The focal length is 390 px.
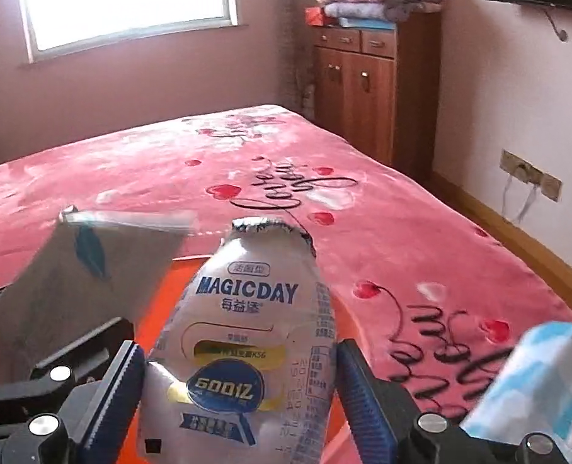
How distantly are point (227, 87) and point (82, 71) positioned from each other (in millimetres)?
987

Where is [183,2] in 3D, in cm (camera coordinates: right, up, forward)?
(-64.6, 156.3, 223.2)

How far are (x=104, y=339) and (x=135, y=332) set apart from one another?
2.3 cm

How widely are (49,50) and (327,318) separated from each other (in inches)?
104.32

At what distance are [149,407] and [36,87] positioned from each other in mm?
2643

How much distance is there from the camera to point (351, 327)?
0.22 m

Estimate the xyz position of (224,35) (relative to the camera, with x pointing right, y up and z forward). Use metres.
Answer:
(-0.380, 1.321, 2.344)

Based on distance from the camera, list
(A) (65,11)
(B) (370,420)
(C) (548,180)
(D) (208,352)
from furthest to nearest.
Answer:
(A) (65,11) > (C) (548,180) > (D) (208,352) > (B) (370,420)

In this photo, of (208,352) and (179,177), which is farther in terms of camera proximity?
(179,177)

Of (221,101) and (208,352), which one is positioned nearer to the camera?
(208,352)

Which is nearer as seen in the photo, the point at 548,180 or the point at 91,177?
the point at 91,177

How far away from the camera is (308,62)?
2.48 meters

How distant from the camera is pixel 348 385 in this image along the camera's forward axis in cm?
10.8

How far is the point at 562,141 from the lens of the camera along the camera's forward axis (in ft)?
4.02

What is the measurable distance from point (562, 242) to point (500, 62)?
80.0cm

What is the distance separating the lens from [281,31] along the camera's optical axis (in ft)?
8.02

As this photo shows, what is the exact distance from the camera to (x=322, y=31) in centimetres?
216.7

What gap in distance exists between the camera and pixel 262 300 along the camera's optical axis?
4.80 inches

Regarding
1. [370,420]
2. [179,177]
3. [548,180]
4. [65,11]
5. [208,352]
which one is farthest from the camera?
[65,11]

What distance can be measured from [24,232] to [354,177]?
33.17 inches

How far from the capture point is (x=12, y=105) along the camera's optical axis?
1.97 meters

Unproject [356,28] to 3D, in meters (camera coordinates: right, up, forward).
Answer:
(0.399, 1.088, 1.861)

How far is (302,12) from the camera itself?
233.7 cm
